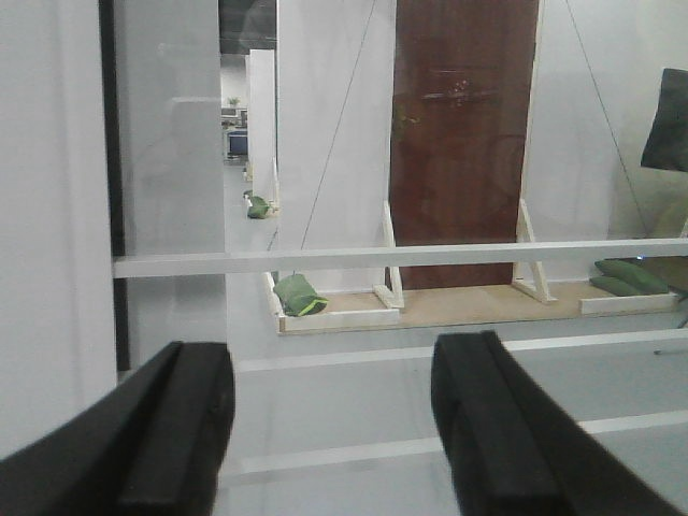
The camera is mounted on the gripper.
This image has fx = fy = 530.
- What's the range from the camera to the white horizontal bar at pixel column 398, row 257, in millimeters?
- approximately 347 mm
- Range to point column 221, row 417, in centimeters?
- approximately 10.4 cm
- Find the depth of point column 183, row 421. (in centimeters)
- approximately 9.1 cm
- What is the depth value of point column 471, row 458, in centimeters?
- approximately 8.6 cm
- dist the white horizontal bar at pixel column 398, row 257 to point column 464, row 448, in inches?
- approximately 10.2 in
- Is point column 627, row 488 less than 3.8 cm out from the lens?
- no
